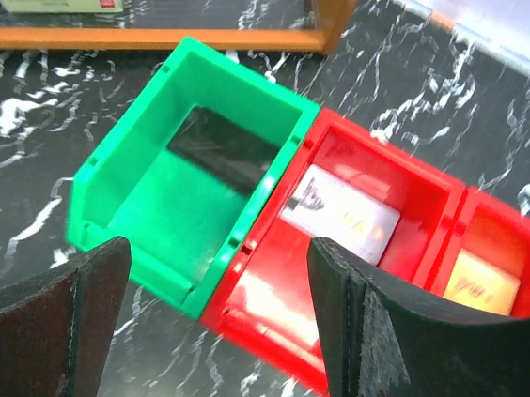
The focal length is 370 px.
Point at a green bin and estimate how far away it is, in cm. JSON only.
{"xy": [184, 221], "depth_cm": 32.3}
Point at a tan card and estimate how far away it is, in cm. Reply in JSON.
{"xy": [478, 285], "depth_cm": 32.0}
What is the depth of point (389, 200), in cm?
32.5
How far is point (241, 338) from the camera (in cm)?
26.6
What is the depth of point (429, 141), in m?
0.36
